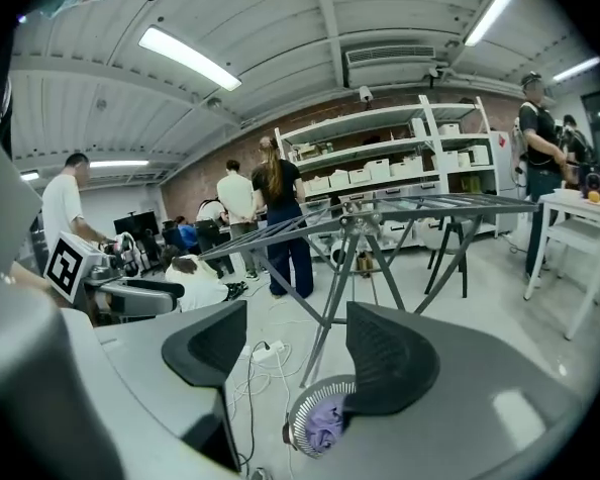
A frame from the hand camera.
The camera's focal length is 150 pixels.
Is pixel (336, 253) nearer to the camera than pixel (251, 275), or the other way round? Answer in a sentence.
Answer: Out of pixel (251, 275) and pixel (336, 253), closest to the camera is pixel (336, 253).
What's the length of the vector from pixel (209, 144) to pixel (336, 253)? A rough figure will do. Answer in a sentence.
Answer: The actual distance between pixel (209, 144) and pixel (336, 253) is close to 350 cm.
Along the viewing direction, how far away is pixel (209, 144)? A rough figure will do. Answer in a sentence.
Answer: The depth of pixel (209, 144) is 272 cm.
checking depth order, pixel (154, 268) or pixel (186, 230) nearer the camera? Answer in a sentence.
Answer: In the depth comparison of pixel (154, 268) and pixel (186, 230), the closer one is pixel (186, 230).
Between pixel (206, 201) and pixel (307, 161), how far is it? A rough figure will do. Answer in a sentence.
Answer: The segment joining pixel (307, 161) and pixel (206, 201) has a length of 178 cm.
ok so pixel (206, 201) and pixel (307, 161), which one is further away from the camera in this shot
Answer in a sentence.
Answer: As for pixel (206, 201) and pixel (307, 161), the farther away is pixel (206, 201).
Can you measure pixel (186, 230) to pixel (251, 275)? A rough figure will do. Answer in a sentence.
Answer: Taking depth into account, pixel (186, 230) and pixel (251, 275) are 158 cm apart.
